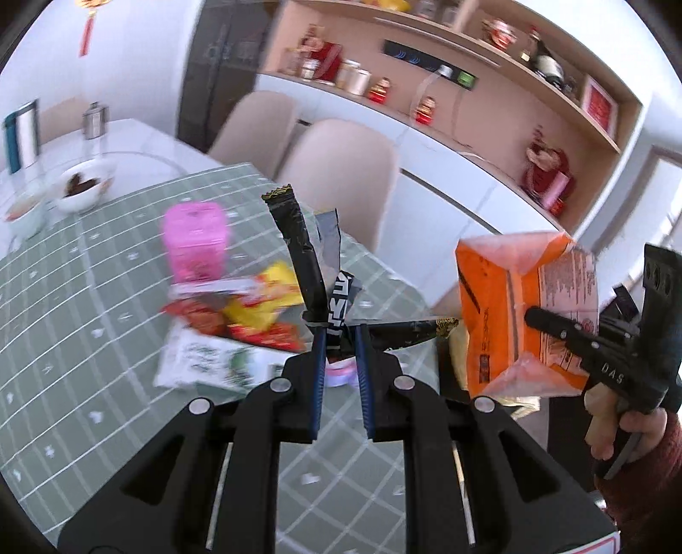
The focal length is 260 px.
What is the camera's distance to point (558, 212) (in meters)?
0.879

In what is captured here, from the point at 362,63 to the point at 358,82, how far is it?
0.187 m

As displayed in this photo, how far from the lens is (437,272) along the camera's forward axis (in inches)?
45.78

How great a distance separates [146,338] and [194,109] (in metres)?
1.830

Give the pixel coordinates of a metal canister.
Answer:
[95,121]

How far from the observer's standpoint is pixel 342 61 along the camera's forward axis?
3.474 feet

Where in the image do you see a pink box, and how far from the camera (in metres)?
(196,243), 0.264 metres

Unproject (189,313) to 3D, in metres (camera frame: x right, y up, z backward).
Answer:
(-0.166, -0.047, -0.257)

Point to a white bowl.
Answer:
(85, 187)

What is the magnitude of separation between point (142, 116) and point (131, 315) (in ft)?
6.356

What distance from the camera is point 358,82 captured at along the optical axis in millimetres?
1022

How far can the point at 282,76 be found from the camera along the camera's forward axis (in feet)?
3.400

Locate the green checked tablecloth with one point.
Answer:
(85,307)

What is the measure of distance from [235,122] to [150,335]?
109.2cm

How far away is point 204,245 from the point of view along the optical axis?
271 millimetres

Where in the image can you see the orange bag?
(503, 307)

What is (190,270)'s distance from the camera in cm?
29.0

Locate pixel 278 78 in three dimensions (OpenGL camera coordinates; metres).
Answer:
(-0.297, 0.961, -1.021)

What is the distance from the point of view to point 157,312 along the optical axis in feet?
0.897

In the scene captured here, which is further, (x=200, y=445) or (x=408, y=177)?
(x=408, y=177)

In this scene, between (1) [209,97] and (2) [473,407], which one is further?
(1) [209,97]

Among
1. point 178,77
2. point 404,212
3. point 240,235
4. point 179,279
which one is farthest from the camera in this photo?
point 178,77
